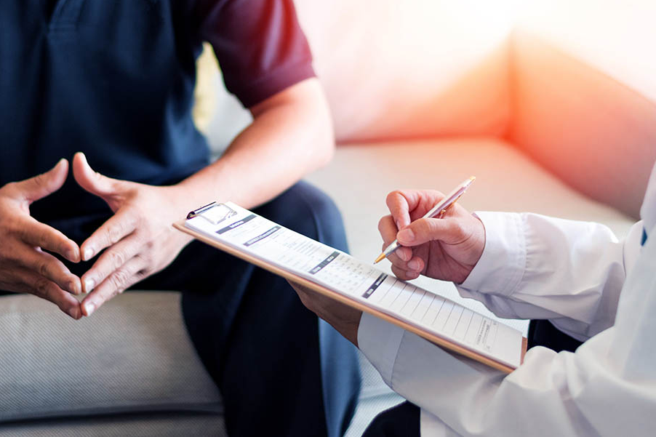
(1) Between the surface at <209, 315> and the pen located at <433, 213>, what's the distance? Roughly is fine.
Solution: 0.28 meters
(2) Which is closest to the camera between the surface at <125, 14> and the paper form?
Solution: the paper form
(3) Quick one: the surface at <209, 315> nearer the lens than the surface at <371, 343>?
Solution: nope
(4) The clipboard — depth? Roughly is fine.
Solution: 0.75 meters
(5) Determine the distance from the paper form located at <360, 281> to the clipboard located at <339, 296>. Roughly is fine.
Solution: 0.04 meters
